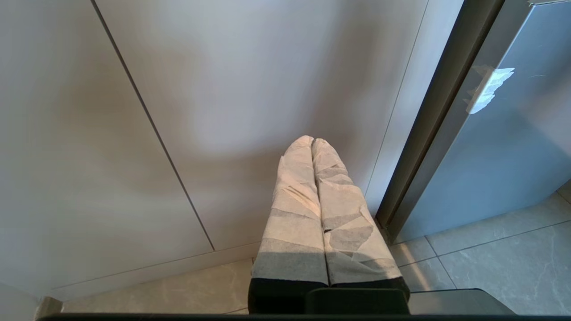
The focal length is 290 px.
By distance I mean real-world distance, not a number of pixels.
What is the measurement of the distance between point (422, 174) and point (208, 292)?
2.360 feet

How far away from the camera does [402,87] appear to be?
0.556 metres

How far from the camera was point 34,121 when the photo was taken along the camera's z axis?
16.25 inches

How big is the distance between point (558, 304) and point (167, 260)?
1.164m

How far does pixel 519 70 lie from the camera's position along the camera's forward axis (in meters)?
0.482

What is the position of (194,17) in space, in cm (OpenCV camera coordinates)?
(-10.8, -18.2, 36.8)

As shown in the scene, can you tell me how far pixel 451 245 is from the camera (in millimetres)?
992

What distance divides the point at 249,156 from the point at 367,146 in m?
0.273

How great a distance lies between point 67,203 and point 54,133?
17.7cm

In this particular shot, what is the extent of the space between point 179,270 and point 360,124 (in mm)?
711

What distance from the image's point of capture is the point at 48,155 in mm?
460

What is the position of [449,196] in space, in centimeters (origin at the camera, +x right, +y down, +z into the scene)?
(46.1, 9.2, 79.5)

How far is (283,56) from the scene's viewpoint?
1.446 feet

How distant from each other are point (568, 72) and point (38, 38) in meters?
0.816

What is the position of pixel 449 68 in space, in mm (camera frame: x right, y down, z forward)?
(322, -180, 554)

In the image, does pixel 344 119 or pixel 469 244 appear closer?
pixel 344 119

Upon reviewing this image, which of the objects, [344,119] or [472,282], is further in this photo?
[472,282]

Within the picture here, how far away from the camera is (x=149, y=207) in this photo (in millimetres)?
628

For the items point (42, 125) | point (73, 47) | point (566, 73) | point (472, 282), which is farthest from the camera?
point (472, 282)

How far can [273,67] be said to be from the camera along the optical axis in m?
0.451

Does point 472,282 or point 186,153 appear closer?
point 186,153

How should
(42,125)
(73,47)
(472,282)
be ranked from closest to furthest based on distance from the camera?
1. (73,47)
2. (42,125)
3. (472,282)

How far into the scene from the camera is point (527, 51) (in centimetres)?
45.2
